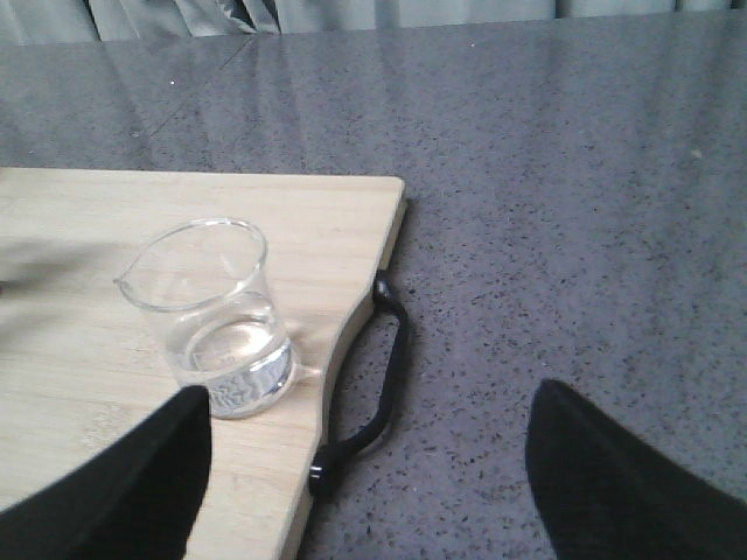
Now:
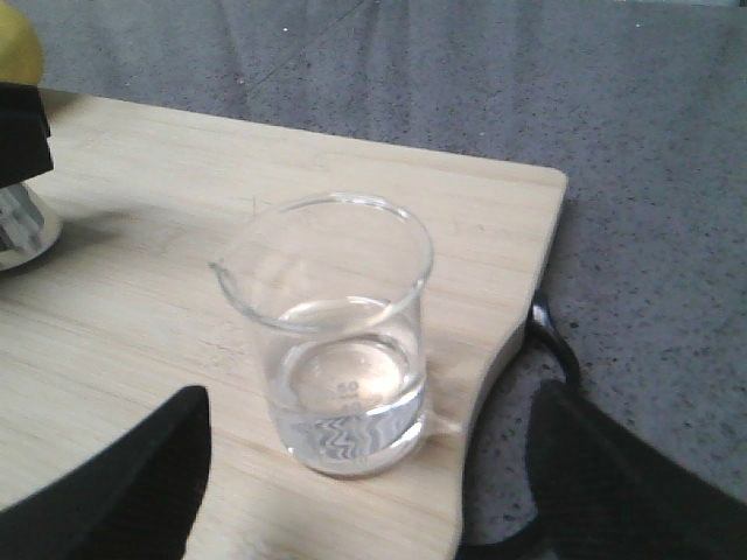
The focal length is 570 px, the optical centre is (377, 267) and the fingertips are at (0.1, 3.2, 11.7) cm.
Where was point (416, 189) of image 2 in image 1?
[288, 207]
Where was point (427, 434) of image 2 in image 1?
[297, 379]
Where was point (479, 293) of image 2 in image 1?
[335, 278]
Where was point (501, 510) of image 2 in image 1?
[358, 423]
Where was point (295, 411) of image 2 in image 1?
[197, 377]
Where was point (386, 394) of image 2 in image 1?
[259, 354]
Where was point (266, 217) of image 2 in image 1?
[153, 246]
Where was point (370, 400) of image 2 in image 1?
[247, 360]
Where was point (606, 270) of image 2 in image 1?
[437, 247]
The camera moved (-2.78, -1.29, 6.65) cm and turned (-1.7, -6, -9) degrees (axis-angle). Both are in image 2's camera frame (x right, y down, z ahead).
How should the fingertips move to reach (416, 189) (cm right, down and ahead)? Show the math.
Same point in image 1: (288, 207)
Lens distortion: small
Corrected for the turn = (288, 207) rotated by (1.7, 6, 9) degrees = (360, 182)
Disparity in x = 360 - 416 = -56 px
Pixels from centre = 360 - 377 = -17 px
Depth = (focal length · move right - pixels from centre · move ahead) / disparity = (570 · (-2.78) - (-17) · 6.65) / (-56) = (-1584.6 - (-113.05)) / (-56) = -1471.55 / (-56) = 26.3 cm
Right of the camera = (x - centre x) · depth / focal length = (416 - 377) · 26.3 / 570 = 1.8 cm
Down from the camera = (y - centre y) · depth / focal length = (189 - 267) · 26.3 / 570 = -3.6 cm
From the fingertips = (right, down, depth) - fingertips = (1.8, -3.6, 26.3) - (0.1, 3.2, 11.7) = (1.7, -6.8, 14.6) cm
If I closed now, would that point be between the fingertips? no
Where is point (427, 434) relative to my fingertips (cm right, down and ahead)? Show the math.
Same point in image 1: (297, 379)
Lens distortion: small
Corrected for the turn = (297, 379) rotated by (1.7, 6, 9) degrees = (342, 351)
Disparity in x = 342 - 427 = -85 px
Pixels from centre = 342 - 377 = -35 px
Depth = (focal length · move right - pixels from centre · move ahead) / disparity = (570 · (-2.78) - (-35) · 6.65) / (-85) = (-1584.6 - (-232.75)) / (-85) = -1351.85 / (-85) = 15.9 cm
Right of the camera = (x - centre x) · depth / focal length = (427 - 377) · 15.9 / 570 = 1.4 cm
Down from the camera = (y - centre y) · depth / focal length = (434 - 267) · 15.9 / 570 = 4.7 cm
From the fingertips = (right, down, depth) - fingertips = (1.4, 4.7, 15.9) - (0.1, 3.2, 11.7) = (1.3, 1.5, 4.2) cm
If I closed now, would that point be between the fingertips? no
